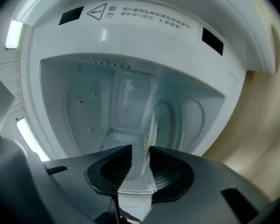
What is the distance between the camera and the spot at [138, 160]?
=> Roughly 0.254 metres.
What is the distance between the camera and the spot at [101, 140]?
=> Roughly 0.266 metres.
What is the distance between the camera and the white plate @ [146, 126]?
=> Roughly 0.352 metres.
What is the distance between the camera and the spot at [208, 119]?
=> Roughly 0.069 metres.
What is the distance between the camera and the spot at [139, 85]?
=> Roughly 0.285 metres.
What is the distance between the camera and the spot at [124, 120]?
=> Roughly 0.350 metres.
